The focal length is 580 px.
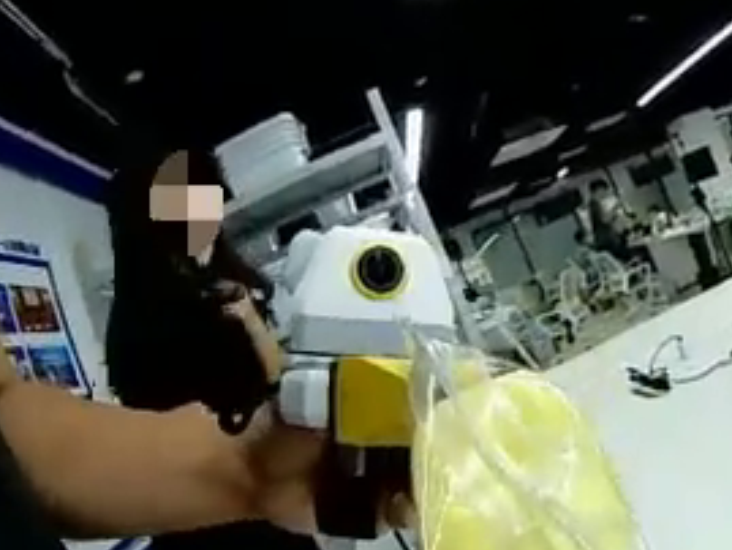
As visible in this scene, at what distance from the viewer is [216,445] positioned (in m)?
0.316

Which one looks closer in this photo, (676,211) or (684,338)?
(684,338)

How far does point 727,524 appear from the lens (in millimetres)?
444

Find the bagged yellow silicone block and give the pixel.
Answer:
[510,535]

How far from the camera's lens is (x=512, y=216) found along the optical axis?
5615 millimetres

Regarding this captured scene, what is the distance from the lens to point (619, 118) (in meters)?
5.545

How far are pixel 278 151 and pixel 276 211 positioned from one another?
278 mm

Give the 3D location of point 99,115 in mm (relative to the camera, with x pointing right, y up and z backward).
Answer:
(-1640, 934, -3066)

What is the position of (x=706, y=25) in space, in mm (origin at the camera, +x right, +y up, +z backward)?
(2863, 2388, -4203)

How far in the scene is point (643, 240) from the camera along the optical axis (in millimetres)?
5138

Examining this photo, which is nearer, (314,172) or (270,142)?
(314,172)

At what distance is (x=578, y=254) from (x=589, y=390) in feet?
14.474

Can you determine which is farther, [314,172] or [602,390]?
[314,172]

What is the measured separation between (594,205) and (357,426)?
5715 mm

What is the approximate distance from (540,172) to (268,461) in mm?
5813

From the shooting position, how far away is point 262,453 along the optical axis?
29.1 cm

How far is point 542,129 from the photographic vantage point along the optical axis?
556.4 centimetres

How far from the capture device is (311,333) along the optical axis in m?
0.256
